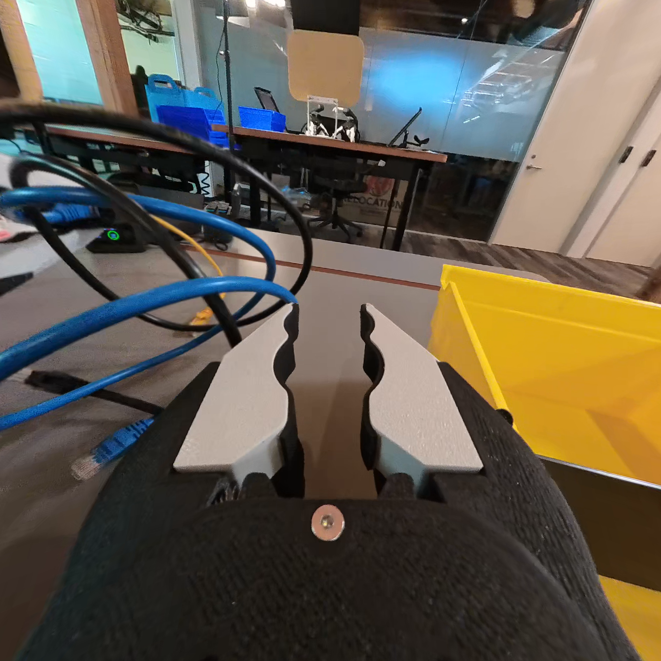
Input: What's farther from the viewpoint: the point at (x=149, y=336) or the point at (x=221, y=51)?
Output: The point at (x=221, y=51) sits farther back.
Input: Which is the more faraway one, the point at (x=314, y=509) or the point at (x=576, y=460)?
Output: The point at (x=576, y=460) sits farther back.
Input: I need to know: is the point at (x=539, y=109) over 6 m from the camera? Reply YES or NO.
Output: NO
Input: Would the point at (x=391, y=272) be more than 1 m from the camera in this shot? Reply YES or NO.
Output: NO
